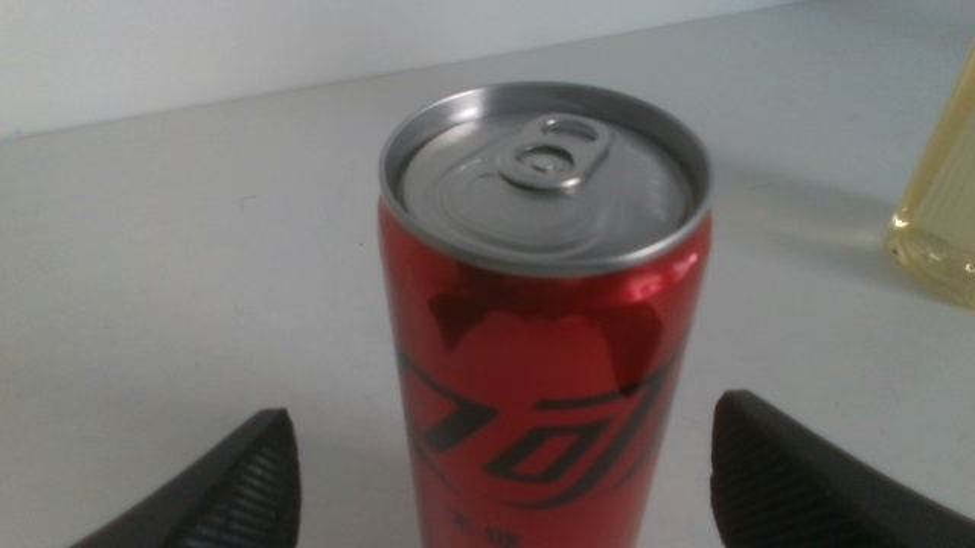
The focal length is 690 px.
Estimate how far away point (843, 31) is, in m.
0.562
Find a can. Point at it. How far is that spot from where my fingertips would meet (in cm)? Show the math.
Where the fingertips would meet: pixel (510, 453), depth ≈ 11.9 cm
Can: pixel (544, 305), depth ≈ 9.7 cm
Ahead = object depth − fingertip depth = 9.7 − 11.9 = -2.2 cm
Right of the fingertips ≈ 0.4 cm
Down from the fingertips ≈ -2.7 cm
Straight-line distance = √(ahead² + right² + down²) = √((-2.2)² + 0.4² + (-2.7)²) = 3.5 cm
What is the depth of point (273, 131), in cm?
41.4
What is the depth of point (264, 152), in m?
0.393
